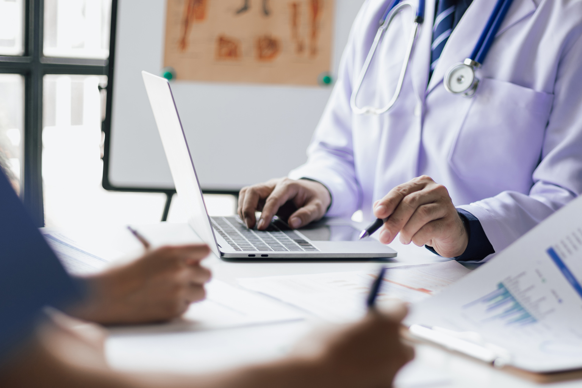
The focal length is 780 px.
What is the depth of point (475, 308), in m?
0.73
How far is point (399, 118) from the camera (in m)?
1.26
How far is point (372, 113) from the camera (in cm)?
127.9
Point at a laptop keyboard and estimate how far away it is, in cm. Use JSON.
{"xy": [259, 237], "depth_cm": 103.4}
